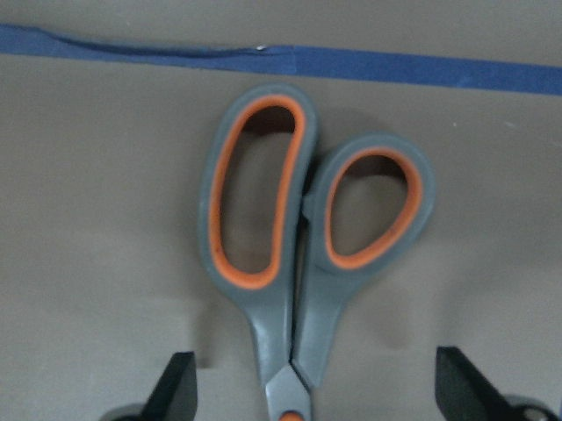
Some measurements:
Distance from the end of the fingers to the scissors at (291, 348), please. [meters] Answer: approx 0.019 m
